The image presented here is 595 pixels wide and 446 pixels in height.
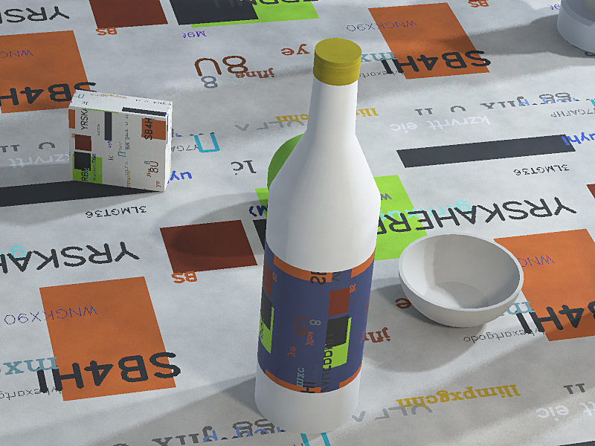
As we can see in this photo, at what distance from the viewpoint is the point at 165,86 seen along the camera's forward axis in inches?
63.92

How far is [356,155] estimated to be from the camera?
3.802ft

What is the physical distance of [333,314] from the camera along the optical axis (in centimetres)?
120.7

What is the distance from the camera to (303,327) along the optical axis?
3.981 ft

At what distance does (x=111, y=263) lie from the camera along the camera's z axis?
1.414 metres

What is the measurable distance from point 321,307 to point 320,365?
53mm

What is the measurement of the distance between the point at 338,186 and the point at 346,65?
0.287 ft

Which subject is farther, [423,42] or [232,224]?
[423,42]

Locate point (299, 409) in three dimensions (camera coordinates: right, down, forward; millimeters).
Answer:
(1, 133, 1260)

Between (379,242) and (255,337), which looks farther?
(379,242)

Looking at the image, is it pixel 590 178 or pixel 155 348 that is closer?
pixel 155 348

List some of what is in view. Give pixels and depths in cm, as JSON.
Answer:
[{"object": "bowl", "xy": [460, 278], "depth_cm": 141.8}]

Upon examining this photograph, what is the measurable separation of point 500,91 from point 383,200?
0.217 metres

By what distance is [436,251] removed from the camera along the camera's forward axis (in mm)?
1416

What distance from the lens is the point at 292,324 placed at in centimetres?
121.5

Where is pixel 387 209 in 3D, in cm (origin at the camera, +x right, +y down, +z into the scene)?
(7.6, -1.1, 149.5)

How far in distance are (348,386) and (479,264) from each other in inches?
8.16

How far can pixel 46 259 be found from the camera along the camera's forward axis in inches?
55.59
